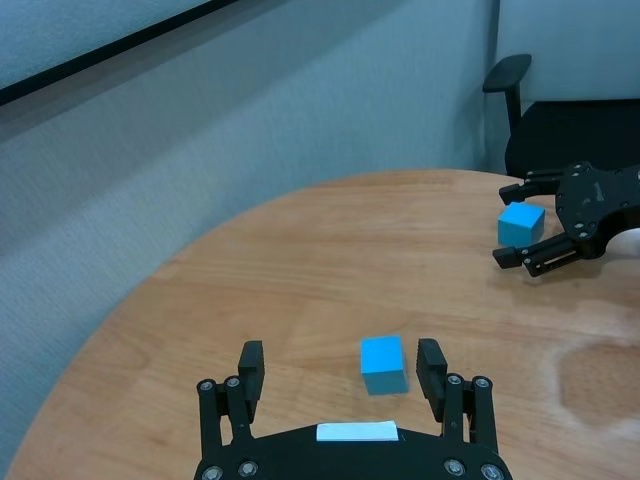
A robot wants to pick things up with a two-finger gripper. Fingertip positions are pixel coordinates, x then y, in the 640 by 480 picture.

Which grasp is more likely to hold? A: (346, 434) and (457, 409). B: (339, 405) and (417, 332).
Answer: B

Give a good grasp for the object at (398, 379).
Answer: [[353, 374], [421, 368]]

